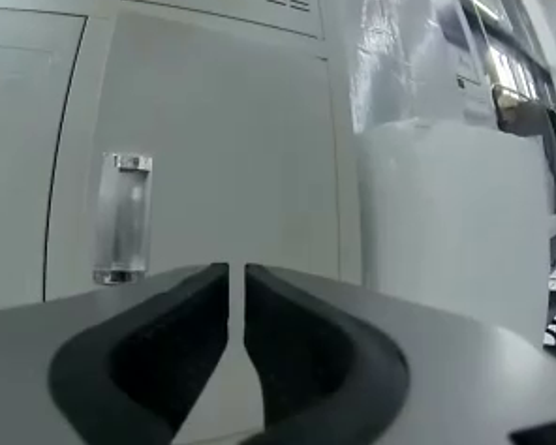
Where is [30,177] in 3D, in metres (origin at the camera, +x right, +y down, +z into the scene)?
(-0.209, -0.024, 0.189)

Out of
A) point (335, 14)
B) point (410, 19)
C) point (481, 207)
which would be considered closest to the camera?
point (335, 14)

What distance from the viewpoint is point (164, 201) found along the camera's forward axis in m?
0.230

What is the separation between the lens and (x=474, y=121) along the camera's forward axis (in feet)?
3.928

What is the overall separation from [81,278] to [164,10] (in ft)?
0.901

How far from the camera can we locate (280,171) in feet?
0.936

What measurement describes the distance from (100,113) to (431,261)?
1.200 ft

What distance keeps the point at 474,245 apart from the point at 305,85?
0.306 metres

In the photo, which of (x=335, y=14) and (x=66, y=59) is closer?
(x=66, y=59)

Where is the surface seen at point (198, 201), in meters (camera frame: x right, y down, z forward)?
(-0.070, -0.016, 0.245)

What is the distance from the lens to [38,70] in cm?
17.8

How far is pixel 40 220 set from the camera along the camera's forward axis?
19.6 centimetres

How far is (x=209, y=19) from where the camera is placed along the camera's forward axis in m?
0.244

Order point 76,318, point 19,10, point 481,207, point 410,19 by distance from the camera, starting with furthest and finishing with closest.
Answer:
point 410,19 > point 481,207 > point 19,10 > point 76,318

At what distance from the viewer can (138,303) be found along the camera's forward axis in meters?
0.081

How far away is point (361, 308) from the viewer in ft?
0.284

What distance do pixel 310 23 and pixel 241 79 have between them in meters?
0.146

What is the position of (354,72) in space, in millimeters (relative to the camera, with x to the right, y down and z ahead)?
(138, -248, 434)

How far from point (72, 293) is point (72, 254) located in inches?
1.36

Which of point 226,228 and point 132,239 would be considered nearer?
point 132,239

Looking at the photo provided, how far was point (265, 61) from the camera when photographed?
0.273 metres

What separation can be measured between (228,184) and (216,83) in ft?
0.333

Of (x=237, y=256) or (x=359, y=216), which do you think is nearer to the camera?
(x=237, y=256)
